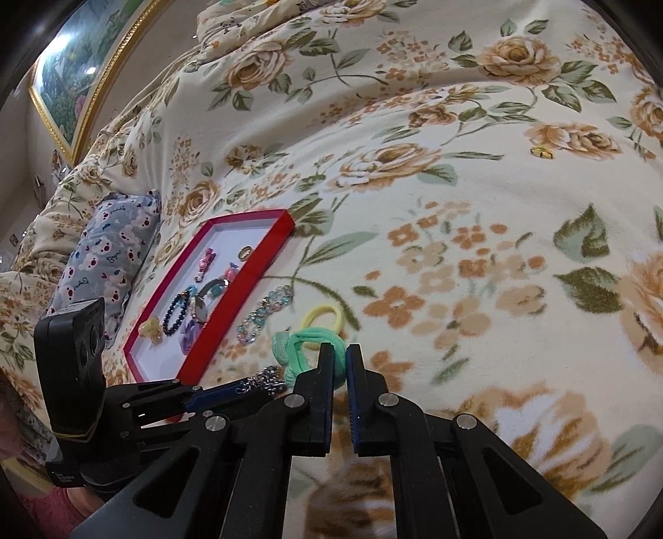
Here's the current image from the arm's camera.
Work out how far the surface at (x=308, y=401) is from the camera's viewpoint. Measure in centimetres. Answer in JSON.
Answer: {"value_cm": 7.8}
Depth comparison between the surface at (x=429, y=79) and the surface at (x=456, y=332): which is farther? Answer in JSON.
Answer: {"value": "surface at (x=429, y=79)"}
Looking from the camera, how much further away is the surface at (x=309, y=250) than the surface at (x=448, y=206) (centimetres)? Answer in JSON.
Answer: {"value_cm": 6.5}
Measure how much further back the surface at (x=183, y=337) is relative to the surface at (x=536, y=157). Measure in centimetres. Answer in JSON.
Answer: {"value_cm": 7.6}
distance the surface at (x=448, y=206) and the surface at (x=429, y=79)
Measure in centimetres. Answer in JSON.
Answer: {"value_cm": 37.8}
